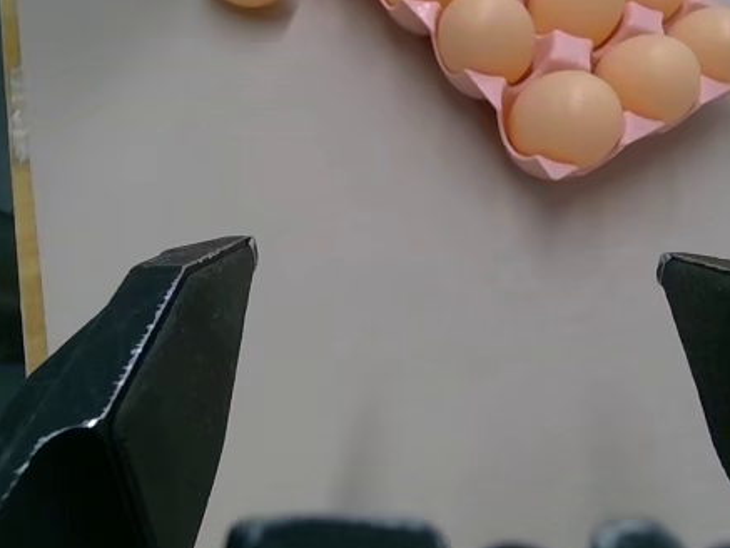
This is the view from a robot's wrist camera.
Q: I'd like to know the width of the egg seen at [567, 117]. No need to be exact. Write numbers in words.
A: Four centimetres
